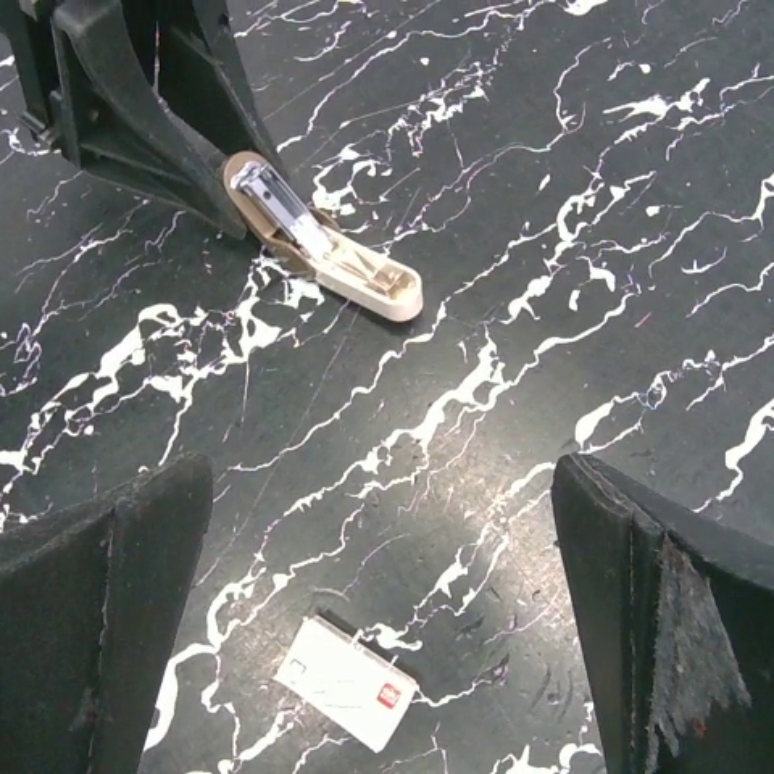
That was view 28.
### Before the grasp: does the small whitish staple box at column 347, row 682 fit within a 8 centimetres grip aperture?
Yes.

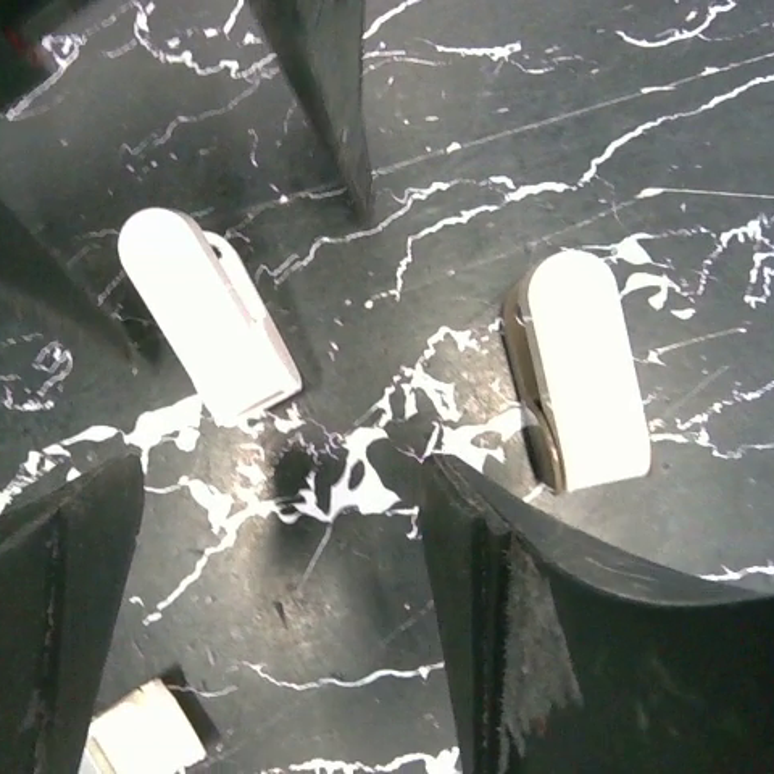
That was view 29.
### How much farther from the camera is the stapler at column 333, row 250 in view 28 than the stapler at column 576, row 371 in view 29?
15.3 centimetres.

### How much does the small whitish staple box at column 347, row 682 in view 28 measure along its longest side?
5.6 centimetres.

